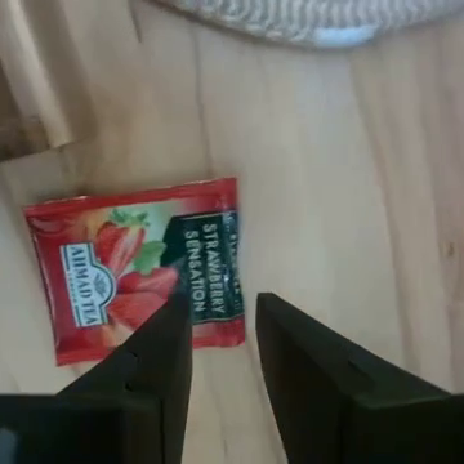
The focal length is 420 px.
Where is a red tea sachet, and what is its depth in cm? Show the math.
Location: (135, 249)
Opposite edges: (46, 285), (236, 261)
Apparent size = sqrt((236 - 46)^2 + (285 - 261)^2) = 192 px
True size ≈ 7.0 cm
Depth = focal length * true size / apparent size = 420 * 7.0 / 192 = 15.3 cm
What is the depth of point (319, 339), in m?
0.077
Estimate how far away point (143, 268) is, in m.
0.150
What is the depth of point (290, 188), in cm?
15.3
